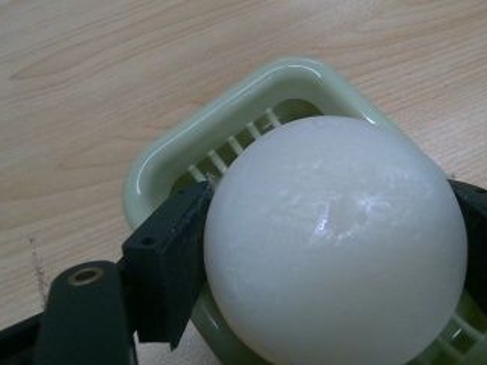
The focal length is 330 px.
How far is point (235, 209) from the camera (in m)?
0.075
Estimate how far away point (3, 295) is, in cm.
12.1
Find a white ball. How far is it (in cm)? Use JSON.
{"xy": [335, 234], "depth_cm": 6.8}
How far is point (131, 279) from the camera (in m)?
0.066
